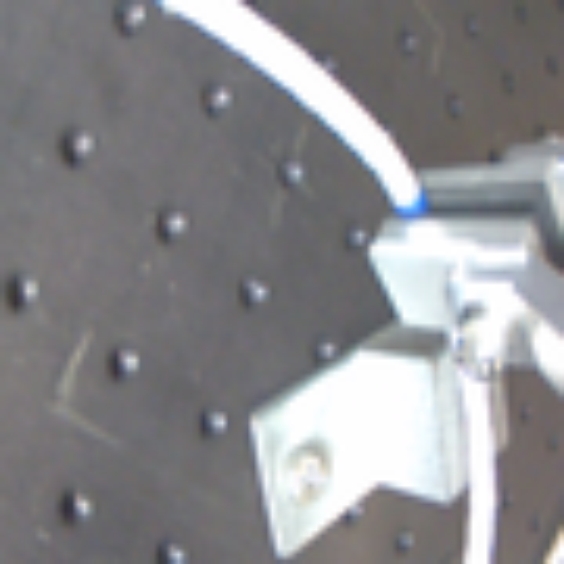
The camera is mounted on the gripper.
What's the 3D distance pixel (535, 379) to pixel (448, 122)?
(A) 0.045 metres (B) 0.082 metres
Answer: B
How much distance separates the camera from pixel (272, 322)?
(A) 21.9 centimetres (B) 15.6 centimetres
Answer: B
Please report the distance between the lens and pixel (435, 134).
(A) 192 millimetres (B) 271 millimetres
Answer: A
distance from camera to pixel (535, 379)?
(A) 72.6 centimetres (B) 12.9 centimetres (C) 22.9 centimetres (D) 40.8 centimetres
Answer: C
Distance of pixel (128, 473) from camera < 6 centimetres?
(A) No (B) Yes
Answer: A
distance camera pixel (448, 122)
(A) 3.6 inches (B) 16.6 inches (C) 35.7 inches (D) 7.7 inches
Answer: D
